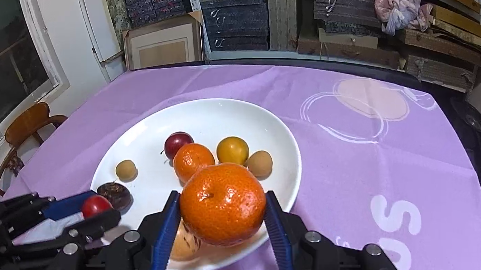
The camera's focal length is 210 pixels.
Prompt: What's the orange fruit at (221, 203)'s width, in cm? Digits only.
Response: 4.5

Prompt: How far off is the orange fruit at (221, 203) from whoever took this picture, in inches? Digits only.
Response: 3.9

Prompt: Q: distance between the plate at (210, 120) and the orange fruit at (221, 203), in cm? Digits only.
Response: 23.3

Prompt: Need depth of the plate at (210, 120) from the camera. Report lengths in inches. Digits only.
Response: 12.6

